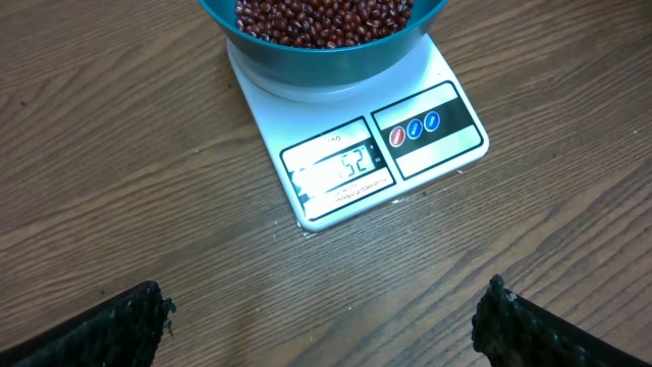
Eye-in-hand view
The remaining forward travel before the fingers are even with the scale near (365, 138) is 6 in.
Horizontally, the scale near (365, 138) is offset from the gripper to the right.
